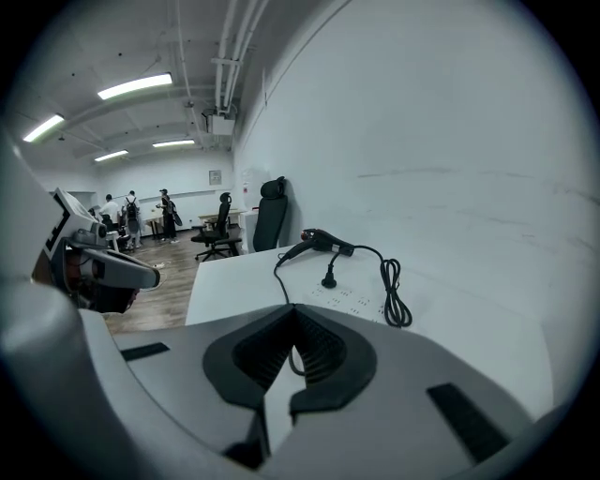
**Give me the depth of the point at x=360, y=201. Tell me briefly.**
The depth of the point at x=360, y=201 is 21.1 inches.

**What's the depth of the dryer located at x=323, y=241 in this frame? Answer in a sentence.**
The scene depth at the dryer located at x=323, y=241 is 22.2 inches.

**Calculate the distance from the point at x=222, y=254 to the dryer located at x=323, y=241. Answer in a sentence.**
Taking depth into account, the point at x=222, y=254 and the dryer located at x=323, y=241 are 93.3 inches apart.

**Which is closer to the camera if you compare the point at x=207, y=297 and the point at x=286, y=165? Answer in a sentence.**
Of the point at x=207, y=297 and the point at x=286, y=165, the camera is closer to the point at x=207, y=297.

**Out of the point at x=222, y=254 and the point at x=244, y=246, which is closer in? Answer in a sentence.**
Looking at the point at x=222, y=254 and the point at x=244, y=246, the camera sits closer to the point at x=244, y=246.

